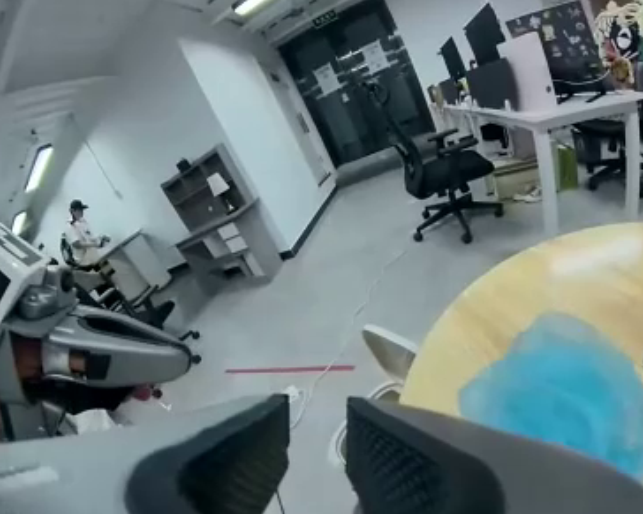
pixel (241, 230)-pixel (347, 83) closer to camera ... pixel (241, 230)
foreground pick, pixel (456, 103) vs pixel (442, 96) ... pixel (456, 103)
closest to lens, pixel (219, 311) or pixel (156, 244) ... pixel (219, 311)
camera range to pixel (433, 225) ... 2.05m
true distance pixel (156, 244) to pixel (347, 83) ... 3.81m
